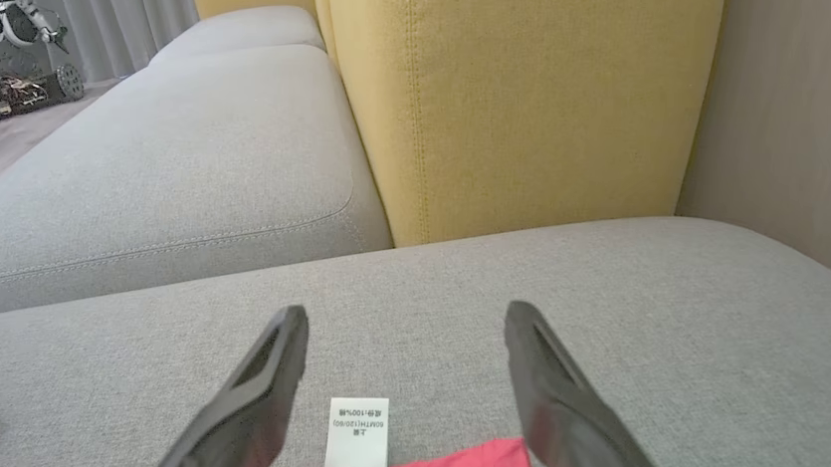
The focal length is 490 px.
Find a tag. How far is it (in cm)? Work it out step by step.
Position in the image: (357, 434)
Edges: (327, 434), (388, 436)
Size in pixels = √((388 - 327)² + (436 - 434)²) = 61 px
Physical size ≈ 2.8 cm
Depth = focal length · physical size / size in pixels = 490 · 2.8 / 61 = 22.5 cm
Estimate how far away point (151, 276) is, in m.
0.50
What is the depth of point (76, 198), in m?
0.56
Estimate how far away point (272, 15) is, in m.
2.09
